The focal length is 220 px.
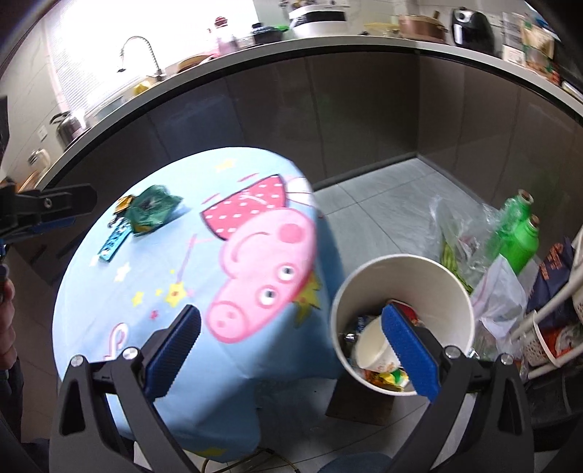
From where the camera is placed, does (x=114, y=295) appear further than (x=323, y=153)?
No

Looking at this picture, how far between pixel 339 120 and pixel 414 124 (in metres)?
0.56

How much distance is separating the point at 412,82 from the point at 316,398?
1542 mm

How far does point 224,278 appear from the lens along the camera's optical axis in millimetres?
215

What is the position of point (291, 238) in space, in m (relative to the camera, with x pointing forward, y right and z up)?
(0.234, -0.001, 0.004)

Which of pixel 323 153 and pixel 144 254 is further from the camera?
pixel 323 153

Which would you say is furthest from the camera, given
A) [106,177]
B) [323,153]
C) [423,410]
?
[323,153]

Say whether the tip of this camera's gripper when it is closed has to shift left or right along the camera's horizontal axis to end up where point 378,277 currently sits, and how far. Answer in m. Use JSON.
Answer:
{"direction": "right", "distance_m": 0.131}

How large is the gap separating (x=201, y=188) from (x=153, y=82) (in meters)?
1.18

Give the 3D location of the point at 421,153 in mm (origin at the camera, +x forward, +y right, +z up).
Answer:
(1215, 848, 583)

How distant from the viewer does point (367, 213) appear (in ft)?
3.38

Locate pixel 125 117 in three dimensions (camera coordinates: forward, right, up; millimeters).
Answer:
(602, -665, 499)

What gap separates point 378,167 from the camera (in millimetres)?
1240

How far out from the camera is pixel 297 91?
0.80m

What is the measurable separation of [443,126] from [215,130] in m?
1.18

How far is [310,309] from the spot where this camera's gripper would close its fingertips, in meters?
0.08

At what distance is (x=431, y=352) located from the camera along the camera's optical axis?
0.07m

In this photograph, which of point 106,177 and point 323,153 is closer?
point 106,177

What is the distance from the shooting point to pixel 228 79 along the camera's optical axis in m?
0.67

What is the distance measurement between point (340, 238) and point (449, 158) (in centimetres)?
84.0

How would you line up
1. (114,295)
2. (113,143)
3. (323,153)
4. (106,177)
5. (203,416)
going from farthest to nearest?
(323,153), (106,177), (113,143), (114,295), (203,416)

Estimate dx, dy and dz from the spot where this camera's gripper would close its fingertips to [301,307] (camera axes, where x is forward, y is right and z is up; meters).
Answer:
(0.065, 0.007, -0.022)

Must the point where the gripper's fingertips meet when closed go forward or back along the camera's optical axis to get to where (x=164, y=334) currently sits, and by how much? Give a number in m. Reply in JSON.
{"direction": "back", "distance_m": 0.052}

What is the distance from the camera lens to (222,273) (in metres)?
0.22

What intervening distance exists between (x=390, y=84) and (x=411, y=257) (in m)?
1.08

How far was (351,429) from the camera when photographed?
18.98 inches

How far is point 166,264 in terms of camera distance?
0.825 ft
